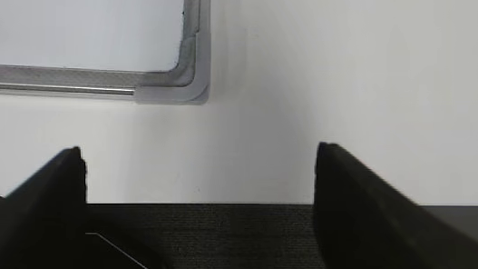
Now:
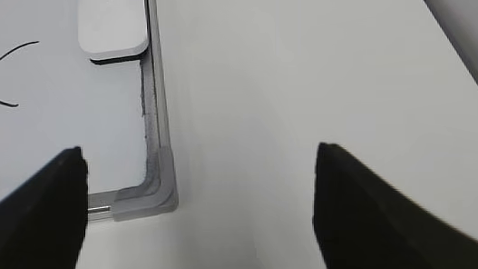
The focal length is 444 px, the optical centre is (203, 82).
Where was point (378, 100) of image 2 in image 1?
[471, 15]
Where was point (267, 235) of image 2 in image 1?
[301, 151]
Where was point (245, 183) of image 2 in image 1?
[288, 88]
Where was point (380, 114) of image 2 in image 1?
[467, 34]
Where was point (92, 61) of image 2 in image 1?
out of view
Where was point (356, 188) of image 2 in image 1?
on the gripper
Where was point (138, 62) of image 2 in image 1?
out of view
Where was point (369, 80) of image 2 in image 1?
out of view
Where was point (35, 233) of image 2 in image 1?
on the gripper
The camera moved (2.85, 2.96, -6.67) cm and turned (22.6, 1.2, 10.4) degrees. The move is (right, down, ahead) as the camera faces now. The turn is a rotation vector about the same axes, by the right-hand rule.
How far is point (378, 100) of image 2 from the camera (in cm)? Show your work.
In image 1: (471, 15)
Lens distortion: small
With the camera's turn undone = (471, 15) rotated by (-22.6, -1.2, -10.4) degrees = (458, 145)
Parallax in x = 458 − 378 = 80 px
Pixels from centre = 458 − 203 = 255 px
Depth = (focal length × move right − pixels from centre × move ahead) ÷ parallax = (444 × 2.85 − 255 × (-6.67)) ÷ 80 = (1265.4 − (-1700.85)) ÷ 80 = 2966.25 ÷ 80 = 37.1 cm
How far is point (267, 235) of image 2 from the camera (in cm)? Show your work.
In image 1: (301, 151)
Lens distortion: small
With the camera's turn undone = (301, 151) rotated by (-22.6, -1.2, -10.4) degrees = (335, 329)
Parallax in y = 329 − 235 = 94 px
Pixels from centre = 329 − 82 = 247 px
Depth = (focal length × move down − pixels from centre × move ahead) ÷ parallax = (444 × 2.96 − 247 × (-6.67)) ÷ 94 = (1314.24 − (-1647.49)) ÷ 94 = 2961.73 ÷ 94 = 31.5 cm
